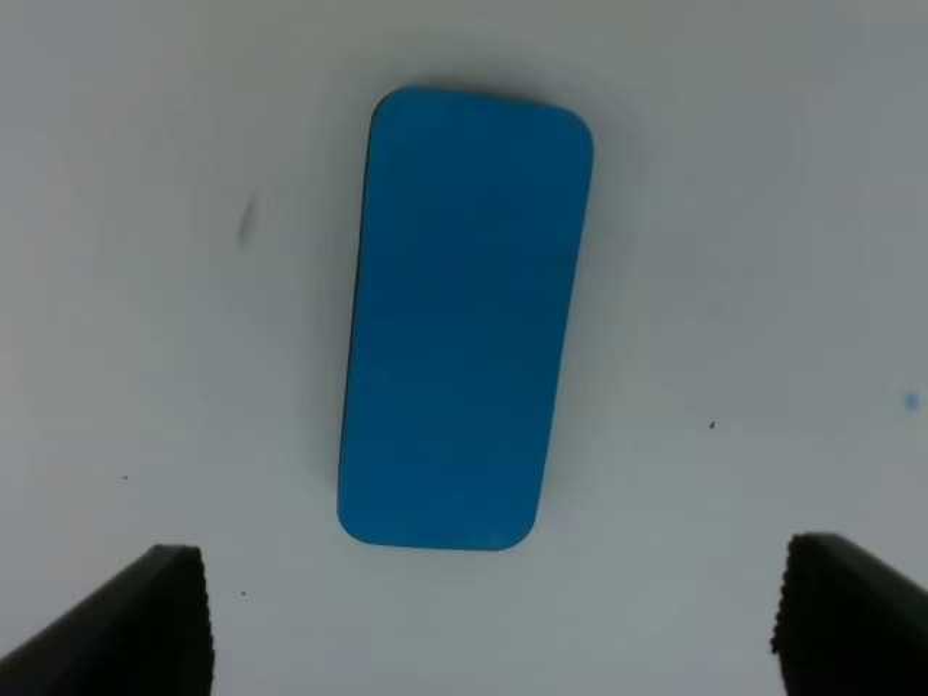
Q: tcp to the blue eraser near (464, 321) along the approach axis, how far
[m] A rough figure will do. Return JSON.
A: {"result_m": 0.08}
